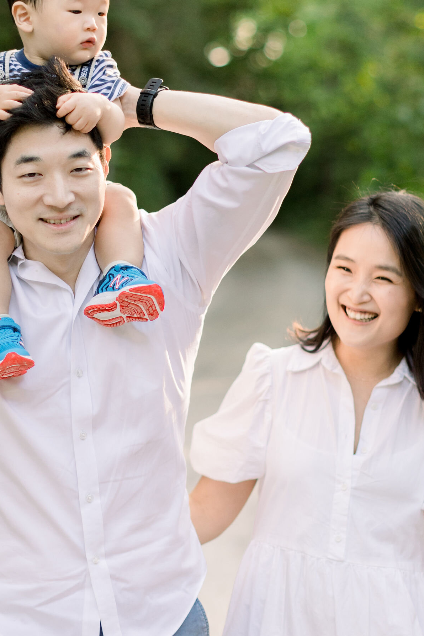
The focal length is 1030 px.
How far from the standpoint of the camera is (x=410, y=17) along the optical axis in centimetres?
1396

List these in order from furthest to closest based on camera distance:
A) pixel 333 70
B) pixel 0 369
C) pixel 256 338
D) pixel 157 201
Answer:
pixel 157 201
pixel 333 70
pixel 256 338
pixel 0 369

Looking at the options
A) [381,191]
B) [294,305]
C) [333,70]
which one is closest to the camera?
[381,191]

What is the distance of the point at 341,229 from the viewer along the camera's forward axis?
2618 mm

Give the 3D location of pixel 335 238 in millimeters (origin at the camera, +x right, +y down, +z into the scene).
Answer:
(314, -204, 2646)

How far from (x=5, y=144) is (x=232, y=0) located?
87.8ft

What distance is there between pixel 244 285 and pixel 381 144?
3.62m

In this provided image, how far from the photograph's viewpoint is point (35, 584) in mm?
2006

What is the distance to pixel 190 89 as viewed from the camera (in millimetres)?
28454

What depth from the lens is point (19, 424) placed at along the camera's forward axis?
2.03 meters

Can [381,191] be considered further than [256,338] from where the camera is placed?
No

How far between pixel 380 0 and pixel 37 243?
1416 cm

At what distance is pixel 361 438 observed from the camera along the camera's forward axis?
8.31 ft

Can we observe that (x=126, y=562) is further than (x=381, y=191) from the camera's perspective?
No

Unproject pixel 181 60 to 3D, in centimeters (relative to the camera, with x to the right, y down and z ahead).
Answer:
(-79, -660, 2631)

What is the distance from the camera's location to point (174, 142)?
29123 mm

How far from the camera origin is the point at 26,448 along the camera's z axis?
204 centimetres

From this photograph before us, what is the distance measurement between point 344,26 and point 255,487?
14373 mm

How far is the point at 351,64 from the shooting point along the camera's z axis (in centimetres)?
1859

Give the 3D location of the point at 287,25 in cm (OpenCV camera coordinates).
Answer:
(187, -723, 2545)

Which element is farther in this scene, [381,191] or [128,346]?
[381,191]

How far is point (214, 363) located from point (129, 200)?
938 cm

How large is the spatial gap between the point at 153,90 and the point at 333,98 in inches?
751
